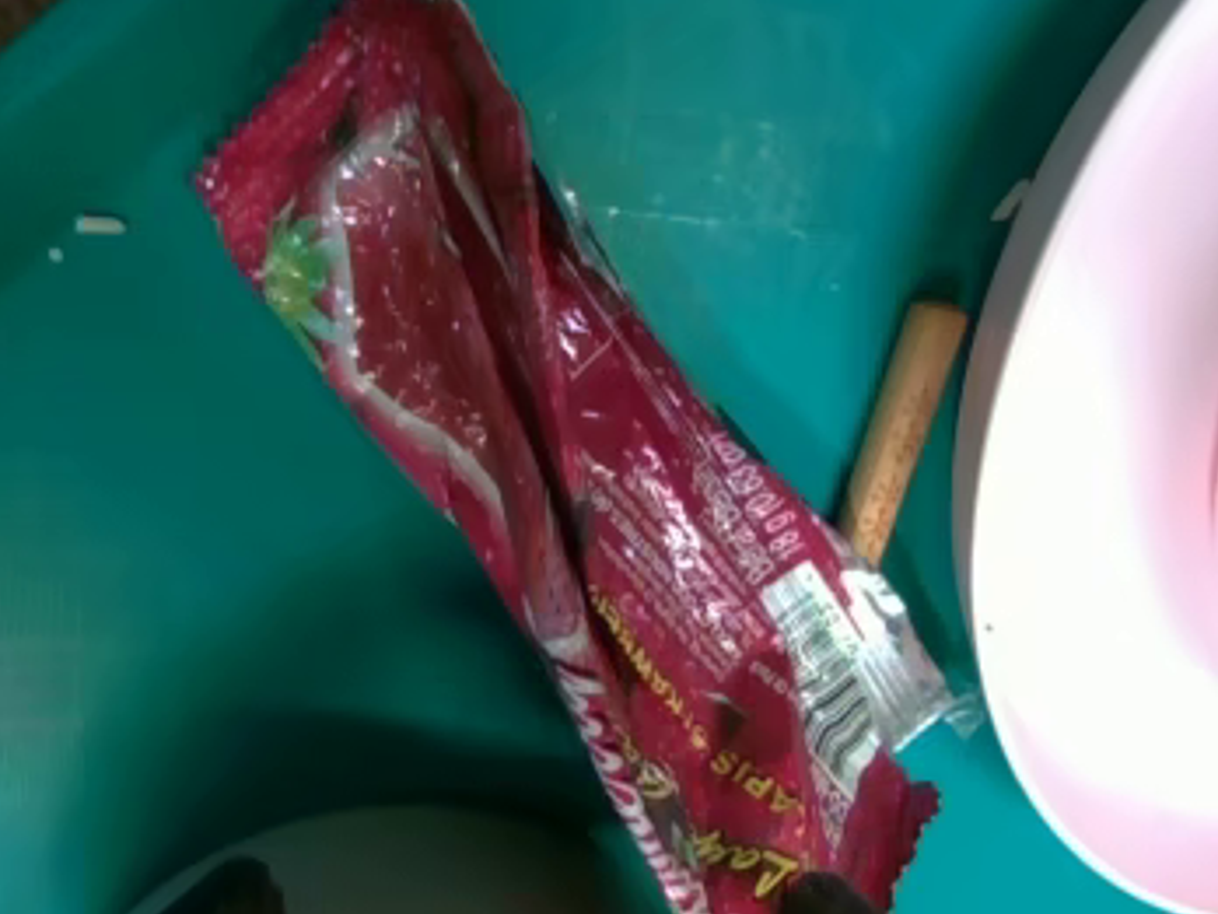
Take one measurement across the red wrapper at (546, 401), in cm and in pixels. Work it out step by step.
Actual span ≈ 13.0 cm
Edge pixels: (313, 51), (879, 902)
Apparent span = √((879 - 313)² + (902 - 51)²) = 1022 px
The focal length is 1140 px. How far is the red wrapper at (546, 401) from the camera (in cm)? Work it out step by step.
Distance = focal length × actual span / apparent span = 1140 × 13.0 / 1022 = 14.5 cm
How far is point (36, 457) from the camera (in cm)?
13.8
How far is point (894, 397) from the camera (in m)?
0.153
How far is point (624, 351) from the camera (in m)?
0.136
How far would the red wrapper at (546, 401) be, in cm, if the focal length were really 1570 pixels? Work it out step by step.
Distance = focal length × actual span / apparent span = 1570 × 13.0 / 1022 = 20.0 cm
